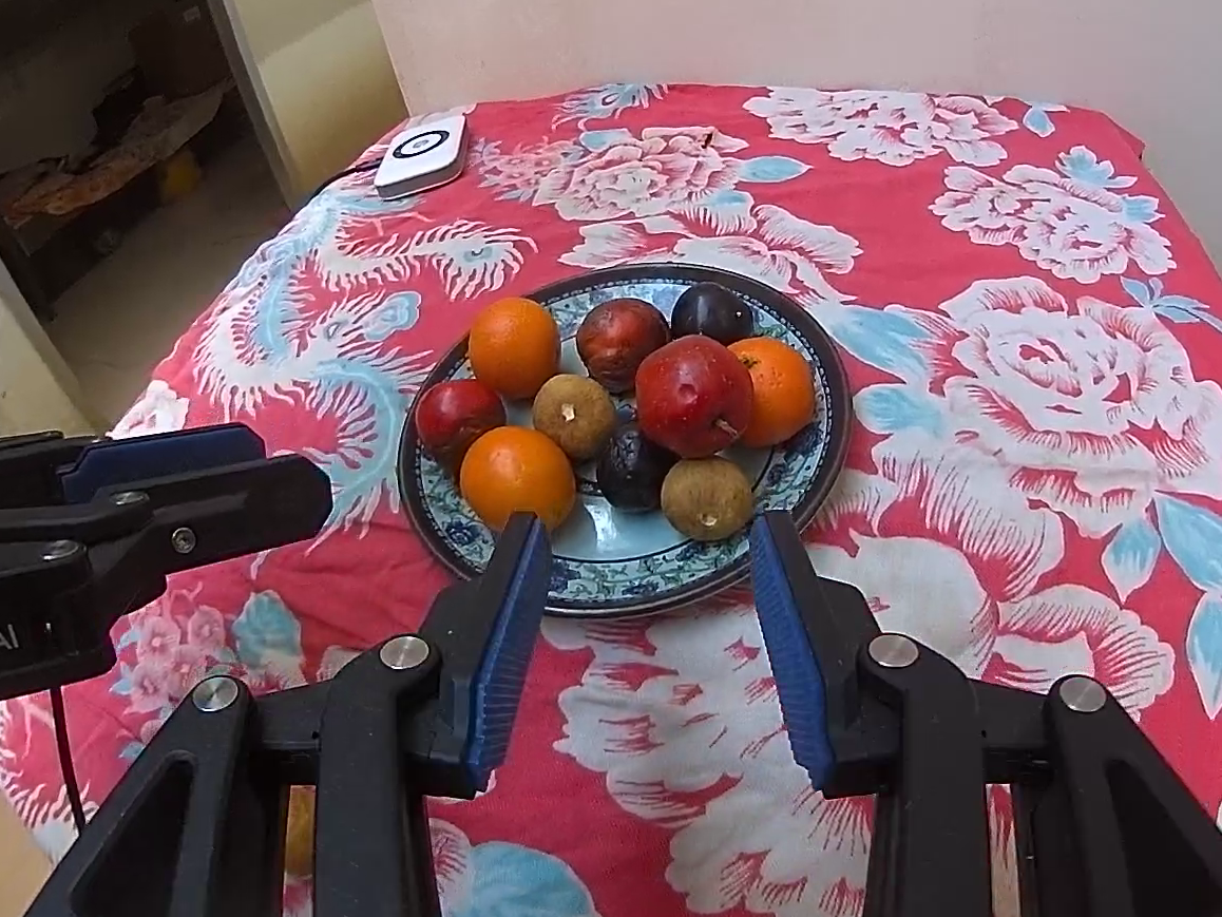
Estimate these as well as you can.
the brown kiwi at (x=707, y=493) grasp width: 0.024 metres
breadth of the bruised red fruit at (x=690, y=388): 0.030 metres
